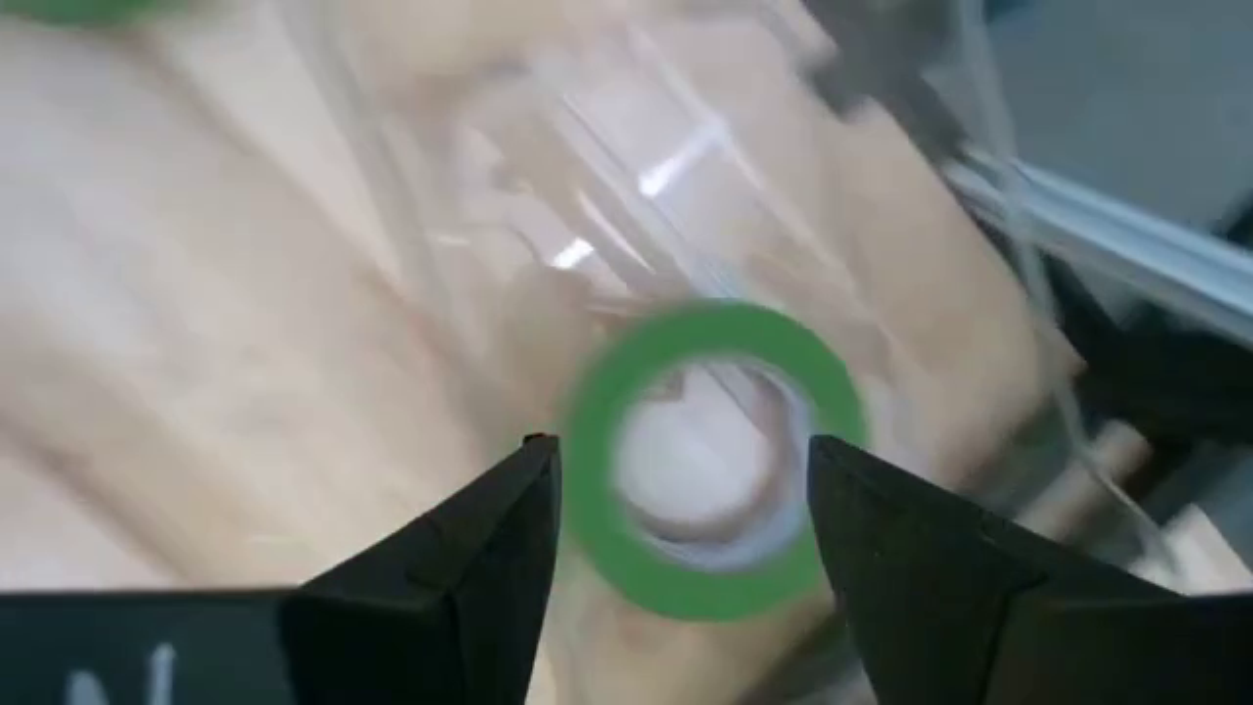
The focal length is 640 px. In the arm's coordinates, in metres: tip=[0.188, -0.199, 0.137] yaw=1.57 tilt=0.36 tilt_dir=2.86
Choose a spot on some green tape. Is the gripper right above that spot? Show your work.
Green tape: pixel (707, 329)
Spot straight below the gripper: (627, 411)
Error right in the picture: about 0.028 m
Error up in the picture: about 0.029 m
Picture right, in the arm's axes = (cos(yaw), sin(yaw)) = (cos(1.57), sin(1.57)) = (0.001, 1.000)
Picture up, in the arm's axes = (-sin(yaw), cos(yaw)) = (-1.000, 0.001)
Move = error right * picture right + error up * picture up = 0.028 * (0.001, 1.000) + 0.029 * (-1.000, 0.001) = (-0.029, 0.028) m
Goal = tip + move = (0.188, -0.199) + (-0.029, 0.028) = (0.159, -0.171) m
Distance to move = sqrt((-0.029)^2 + 0.028^2) = 0.040 m
Lined up (within 0.02 m)? 0.040 >= 0.02, so no
